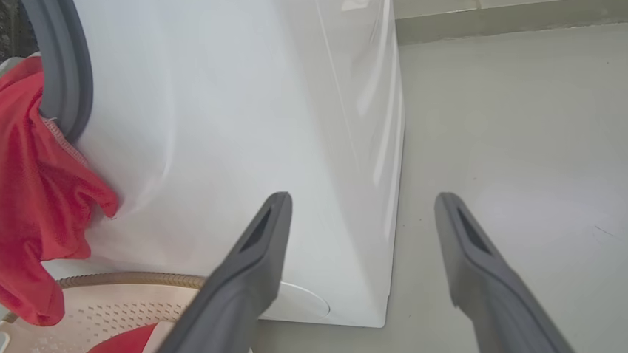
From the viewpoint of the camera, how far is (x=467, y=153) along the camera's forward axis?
25.48 inches

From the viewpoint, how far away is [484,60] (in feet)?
2.799

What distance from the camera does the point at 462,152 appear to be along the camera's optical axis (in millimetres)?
653

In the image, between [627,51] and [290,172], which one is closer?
[290,172]

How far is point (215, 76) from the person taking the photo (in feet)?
0.718

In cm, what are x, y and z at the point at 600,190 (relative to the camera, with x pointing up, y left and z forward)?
(-2.1, -44.3, 51.5)

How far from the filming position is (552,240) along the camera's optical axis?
481mm

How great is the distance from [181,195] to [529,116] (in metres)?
0.657

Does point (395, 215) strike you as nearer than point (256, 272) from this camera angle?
No

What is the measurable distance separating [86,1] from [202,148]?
10.8 cm

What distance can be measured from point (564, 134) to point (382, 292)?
473 millimetres

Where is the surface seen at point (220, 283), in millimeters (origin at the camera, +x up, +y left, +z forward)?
(-22, 19, 76)

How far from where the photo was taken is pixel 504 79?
77.9 cm

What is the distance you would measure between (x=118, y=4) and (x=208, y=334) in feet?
0.719

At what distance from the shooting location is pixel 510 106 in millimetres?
708

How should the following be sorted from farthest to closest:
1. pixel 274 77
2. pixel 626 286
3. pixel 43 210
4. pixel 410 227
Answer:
pixel 410 227
pixel 626 286
pixel 43 210
pixel 274 77

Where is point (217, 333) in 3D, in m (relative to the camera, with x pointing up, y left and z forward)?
(-0.028, 0.017, 0.066)

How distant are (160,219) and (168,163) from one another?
0.268ft

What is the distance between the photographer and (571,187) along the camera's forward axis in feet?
1.751

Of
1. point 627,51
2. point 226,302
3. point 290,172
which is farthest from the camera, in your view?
point 627,51

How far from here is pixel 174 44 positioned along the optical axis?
0.212 meters

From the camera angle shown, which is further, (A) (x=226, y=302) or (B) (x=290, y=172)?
(B) (x=290, y=172)

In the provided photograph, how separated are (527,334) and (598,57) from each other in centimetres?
96.9
